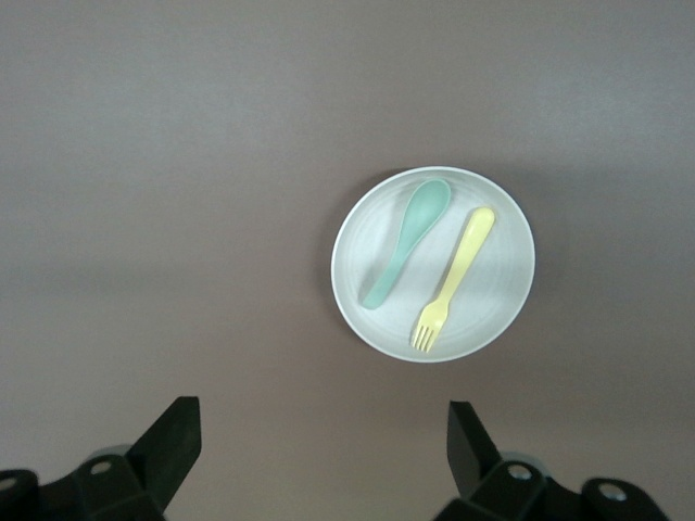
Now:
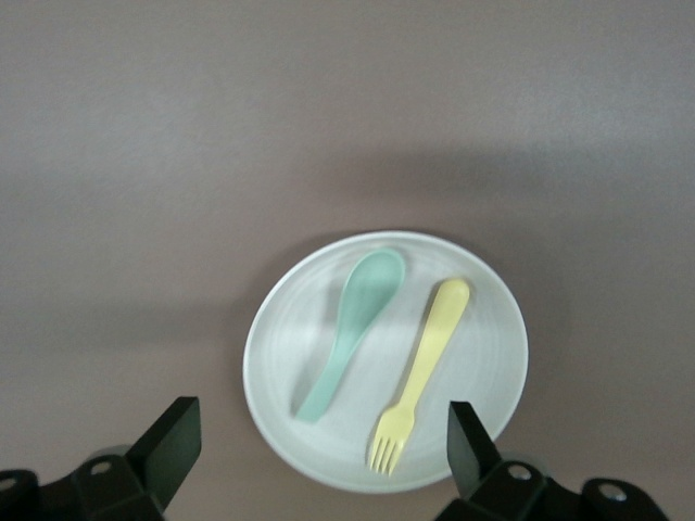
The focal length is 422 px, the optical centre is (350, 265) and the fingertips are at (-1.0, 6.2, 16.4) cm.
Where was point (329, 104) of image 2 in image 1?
[403, 76]
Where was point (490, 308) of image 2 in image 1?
[509, 232]
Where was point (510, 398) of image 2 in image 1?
[519, 299]
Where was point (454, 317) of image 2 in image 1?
[481, 237]
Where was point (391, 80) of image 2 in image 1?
[449, 61]
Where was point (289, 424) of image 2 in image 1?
[357, 309]
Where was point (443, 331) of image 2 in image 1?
[473, 248]
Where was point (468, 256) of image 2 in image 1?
[497, 189]
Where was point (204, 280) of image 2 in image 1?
[305, 200]
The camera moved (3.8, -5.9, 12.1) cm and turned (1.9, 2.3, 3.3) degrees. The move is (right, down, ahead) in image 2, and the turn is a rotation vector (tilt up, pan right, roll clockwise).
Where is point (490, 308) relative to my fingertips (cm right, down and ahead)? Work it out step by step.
Same point in image 1: (509, 232)
Lens distortion: small
Without the rotation = (509, 232) rotated by (-1.9, -2.3, -3.3) degrees = (488, 238)
Parallax in y = 238 − 308 = -70 px
Pixels from centre = 238 − 265 = -27 px
Depth = (focal length × move down − pixels from centre × move ahead) / parallax = (422 × (-5.9) − (-27) × 12.1) / (-70) = (-2489.8 − (-326.7)) / (-70) = -2163.1 / (-70) = 30.9 cm
Right of the camera = (x − centre x) × depth / focal length = (490 − 350) × 30.9 / 422 = 10.3 cm
Down from the camera = (y − centre y) × depth / focal length = (308 − 265) × 30.9 / 422 = 3.1 cm
From the fingertips = (right, down, depth) − fingertips = (10.3, 3.1, 30.9) − (-1.0, 6.2, 16.4) = (11.3, -3.1, 14.5) cm
Is that point where the fingertips would close? no
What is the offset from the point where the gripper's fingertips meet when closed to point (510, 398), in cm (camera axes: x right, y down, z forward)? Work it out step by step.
Same point in image 1: (519, 299)
Lens distortion: small
Without the rotation = (519, 299) rotated by (-1.9, -2.3, -3.3) degrees = (502, 303)
Parallax in y = 303 − 398 = -95 px
Pixels from centre = 303 − 265 = 38 px
Depth = (focal length × move down − pixels from centre × move ahead) / parallax = (422 × (-5.9) − 38 × 12.1) / (-95) = (-2489.8 − 459.8) / (-95) = -2949.6 / (-95) = 31.0 cm
Right of the camera = (x − centre x) × depth / focal length = (510 − 350) × 31.0 / 422 = 11.8 cm
Down from the camera = (y − centre y) × depth / focal length = (398 − 265) × 31.0 / 422 = 9.8 cm
From the fingertips = (right, down, depth) − fingertips = (11.8, 9.8, 31.0) − (-1.0, 6.2, 16.4) = (12.8, 3.6, 14.6) cm
Is that point where the fingertips would close? no
